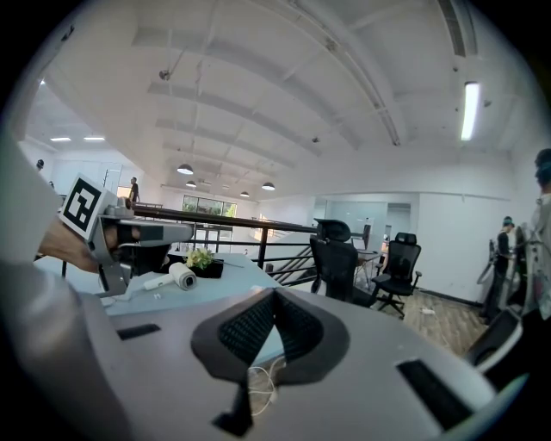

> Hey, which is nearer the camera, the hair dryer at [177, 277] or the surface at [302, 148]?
the hair dryer at [177, 277]
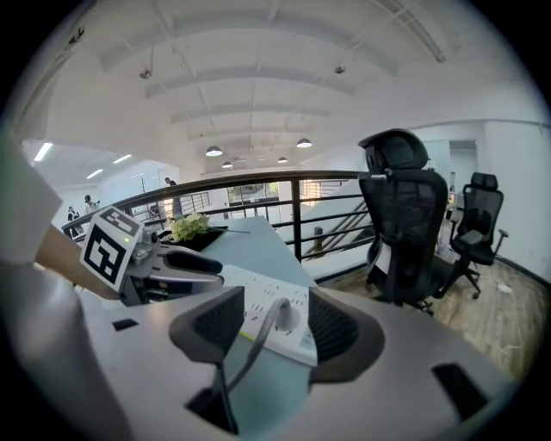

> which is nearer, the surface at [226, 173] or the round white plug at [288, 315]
the round white plug at [288, 315]
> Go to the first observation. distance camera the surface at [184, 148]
approximately 3.97 m
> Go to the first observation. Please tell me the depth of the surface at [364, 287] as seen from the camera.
approximately 2.16 m
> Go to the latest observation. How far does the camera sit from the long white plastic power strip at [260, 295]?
approximately 0.18 m
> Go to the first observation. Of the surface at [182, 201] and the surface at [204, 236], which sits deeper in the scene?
the surface at [204, 236]
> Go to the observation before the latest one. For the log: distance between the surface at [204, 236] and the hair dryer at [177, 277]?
approximately 7.49 m
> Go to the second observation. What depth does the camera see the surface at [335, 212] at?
approximately 2.68 m
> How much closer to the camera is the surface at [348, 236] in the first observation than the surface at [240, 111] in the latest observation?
2.44 m
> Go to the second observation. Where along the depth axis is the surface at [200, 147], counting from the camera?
approximately 4.94 m
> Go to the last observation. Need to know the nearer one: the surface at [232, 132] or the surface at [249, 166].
the surface at [232, 132]
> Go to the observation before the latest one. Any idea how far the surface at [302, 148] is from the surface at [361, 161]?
approximately 2.04 m
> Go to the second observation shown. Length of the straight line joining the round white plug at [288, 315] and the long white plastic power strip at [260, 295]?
approximately 0.05 m
